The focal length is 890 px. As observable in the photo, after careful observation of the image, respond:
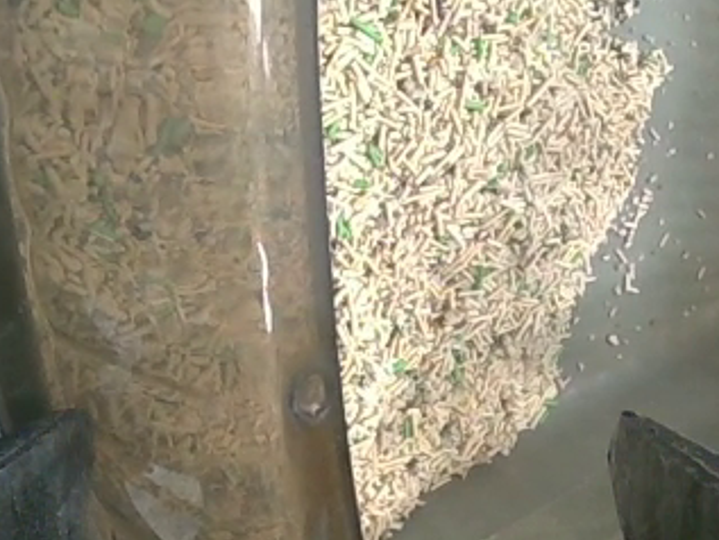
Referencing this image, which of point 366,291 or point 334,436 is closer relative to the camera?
point 334,436

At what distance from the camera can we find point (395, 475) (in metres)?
0.270

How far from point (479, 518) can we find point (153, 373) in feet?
0.617

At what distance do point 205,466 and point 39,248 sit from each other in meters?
0.037

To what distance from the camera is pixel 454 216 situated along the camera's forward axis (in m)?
0.265

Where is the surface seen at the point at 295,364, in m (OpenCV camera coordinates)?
(-0.008, 0.012, 0.115)

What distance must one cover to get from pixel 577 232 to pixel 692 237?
78 millimetres

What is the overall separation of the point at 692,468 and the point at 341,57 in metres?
0.143

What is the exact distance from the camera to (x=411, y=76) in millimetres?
239

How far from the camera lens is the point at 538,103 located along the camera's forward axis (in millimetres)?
277

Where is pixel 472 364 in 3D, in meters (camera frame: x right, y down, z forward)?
(0.037, 0.031, 0.291)

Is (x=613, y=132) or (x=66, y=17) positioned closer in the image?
(x=66, y=17)

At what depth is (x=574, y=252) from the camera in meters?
0.311

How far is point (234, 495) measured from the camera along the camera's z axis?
0.123 meters

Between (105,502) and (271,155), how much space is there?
2.65 inches

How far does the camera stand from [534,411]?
322 mm

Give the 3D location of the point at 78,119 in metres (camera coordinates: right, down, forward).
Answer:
(-0.034, -0.018, 0.110)

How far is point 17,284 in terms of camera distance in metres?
0.123

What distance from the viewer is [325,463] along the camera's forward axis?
12.1cm

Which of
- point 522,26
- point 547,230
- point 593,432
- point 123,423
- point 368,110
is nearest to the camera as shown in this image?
point 123,423

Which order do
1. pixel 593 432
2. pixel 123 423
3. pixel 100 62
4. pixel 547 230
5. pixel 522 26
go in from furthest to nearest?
1. pixel 593 432
2. pixel 547 230
3. pixel 522 26
4. pixel 123 423
5. pixel 100 62

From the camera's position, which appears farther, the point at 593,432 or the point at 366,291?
the point at 593,432
